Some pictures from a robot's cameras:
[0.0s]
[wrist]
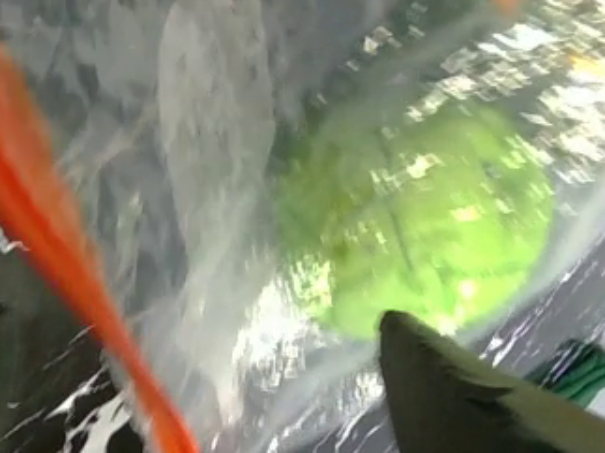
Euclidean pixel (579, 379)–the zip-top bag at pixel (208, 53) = 26.2 inches
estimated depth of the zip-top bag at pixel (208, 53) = 7.0 inches
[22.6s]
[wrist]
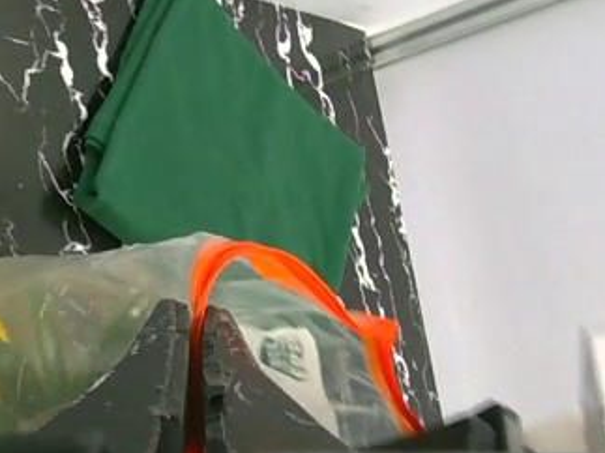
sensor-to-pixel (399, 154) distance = 32.4 inches
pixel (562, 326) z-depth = 29.8 inches
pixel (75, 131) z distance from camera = 17.8 inches
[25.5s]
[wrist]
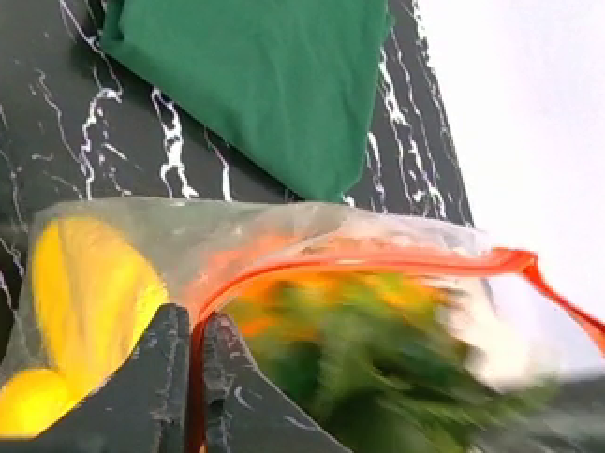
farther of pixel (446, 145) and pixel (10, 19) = pixel (446, 145)
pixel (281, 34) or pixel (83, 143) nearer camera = pixel (83, 143)
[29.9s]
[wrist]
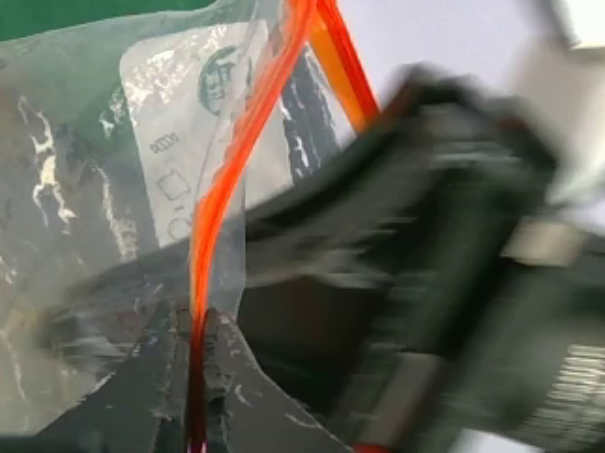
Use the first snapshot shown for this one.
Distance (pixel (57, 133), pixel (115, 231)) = 1.4 inches
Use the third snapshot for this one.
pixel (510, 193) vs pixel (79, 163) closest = pixel (79, 163)
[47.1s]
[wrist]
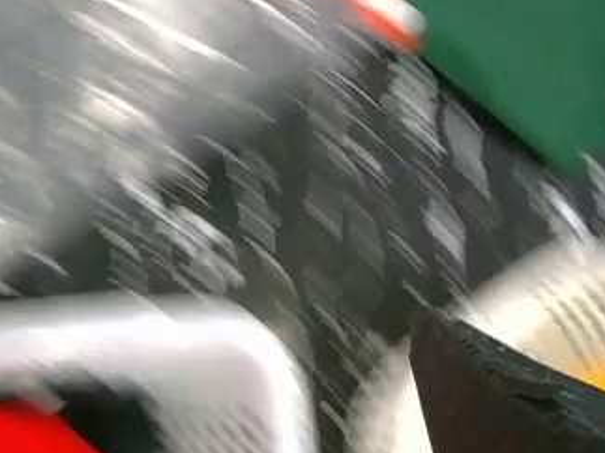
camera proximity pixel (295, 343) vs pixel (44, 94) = pixel (44, 94)
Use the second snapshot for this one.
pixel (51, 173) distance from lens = 16.9 inches
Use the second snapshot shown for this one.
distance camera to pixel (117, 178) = 17.2 inches
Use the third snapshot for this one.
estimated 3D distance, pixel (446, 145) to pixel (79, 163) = 18.0 inches
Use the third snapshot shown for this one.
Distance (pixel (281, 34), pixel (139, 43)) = 6.0 inches
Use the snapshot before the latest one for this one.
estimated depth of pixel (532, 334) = 6.7 inches
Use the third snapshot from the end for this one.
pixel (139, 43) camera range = 16.9 inches
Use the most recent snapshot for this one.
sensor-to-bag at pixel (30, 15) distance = 15.3 inches
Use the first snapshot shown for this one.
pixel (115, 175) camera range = 6.9 inches
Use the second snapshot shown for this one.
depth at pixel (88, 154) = 17.6 inches
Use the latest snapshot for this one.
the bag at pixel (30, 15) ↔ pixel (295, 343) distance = 9.6 inches
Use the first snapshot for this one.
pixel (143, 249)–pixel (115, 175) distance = 1.1 inches
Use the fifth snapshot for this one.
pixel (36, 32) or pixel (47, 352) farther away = pixel (36, 32)
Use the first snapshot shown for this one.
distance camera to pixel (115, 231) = 7.3 inches
